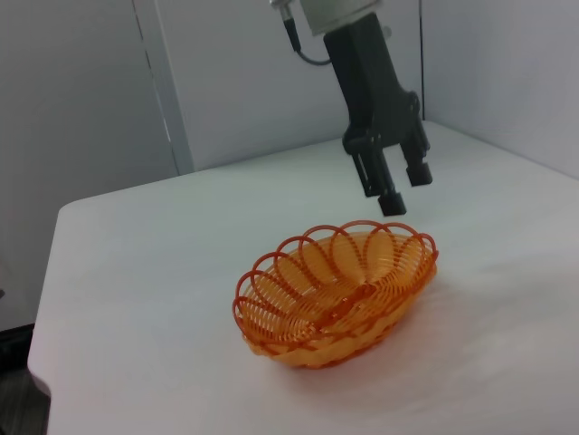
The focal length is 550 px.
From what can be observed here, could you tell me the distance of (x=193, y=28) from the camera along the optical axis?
0.777m

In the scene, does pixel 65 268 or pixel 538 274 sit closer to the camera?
pixel 538 274

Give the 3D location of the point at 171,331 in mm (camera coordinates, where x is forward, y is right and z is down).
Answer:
(468, -105, 96)

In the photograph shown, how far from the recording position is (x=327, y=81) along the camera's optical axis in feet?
2.832

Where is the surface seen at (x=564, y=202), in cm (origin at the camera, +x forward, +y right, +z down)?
(57.9, 28.2, -1.7)

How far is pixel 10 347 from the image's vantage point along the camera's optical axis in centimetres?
130.3

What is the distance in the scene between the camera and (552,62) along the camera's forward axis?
0.617 m

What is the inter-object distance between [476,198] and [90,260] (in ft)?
1.442

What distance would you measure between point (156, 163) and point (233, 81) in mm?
358

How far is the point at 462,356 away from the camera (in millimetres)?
387

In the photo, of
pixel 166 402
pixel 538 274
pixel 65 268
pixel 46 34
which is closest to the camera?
pixel 166 402

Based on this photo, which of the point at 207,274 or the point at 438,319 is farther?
the point at 207,274

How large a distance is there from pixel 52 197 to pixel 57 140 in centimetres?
11.4

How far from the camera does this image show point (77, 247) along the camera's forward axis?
25.81 inches

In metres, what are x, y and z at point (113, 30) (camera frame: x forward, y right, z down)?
(0.993, -0.326, -0.338)

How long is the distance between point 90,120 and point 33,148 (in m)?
0.117

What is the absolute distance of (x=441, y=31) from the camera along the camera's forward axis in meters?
0.815

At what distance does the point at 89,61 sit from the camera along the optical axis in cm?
100.0

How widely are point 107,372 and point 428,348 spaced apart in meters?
0.246

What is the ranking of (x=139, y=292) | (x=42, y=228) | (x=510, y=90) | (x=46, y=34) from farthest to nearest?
(x=42, y=228)
(x=46, y=34)
(x=510, y=90)
(x=139, y=292)

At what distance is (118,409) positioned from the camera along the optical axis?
0.391m

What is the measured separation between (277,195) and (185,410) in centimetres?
37.7

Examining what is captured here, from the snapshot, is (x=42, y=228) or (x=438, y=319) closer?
(x=438, y=319)
